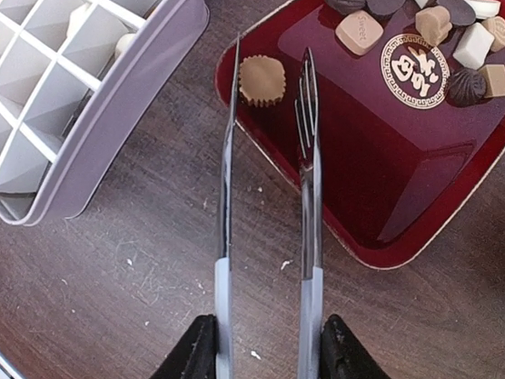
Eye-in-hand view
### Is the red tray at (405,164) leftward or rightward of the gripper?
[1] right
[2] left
[1]

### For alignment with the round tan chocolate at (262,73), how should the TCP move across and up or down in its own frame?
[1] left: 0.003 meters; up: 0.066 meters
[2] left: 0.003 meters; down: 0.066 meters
[1]

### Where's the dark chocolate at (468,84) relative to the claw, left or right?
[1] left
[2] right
[2]

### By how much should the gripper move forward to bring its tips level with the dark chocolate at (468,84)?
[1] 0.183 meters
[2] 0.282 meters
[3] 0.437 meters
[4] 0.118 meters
[4]

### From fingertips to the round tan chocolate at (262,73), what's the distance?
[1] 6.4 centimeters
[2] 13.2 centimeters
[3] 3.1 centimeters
[2]

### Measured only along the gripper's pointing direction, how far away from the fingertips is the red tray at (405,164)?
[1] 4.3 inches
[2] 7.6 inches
[1]

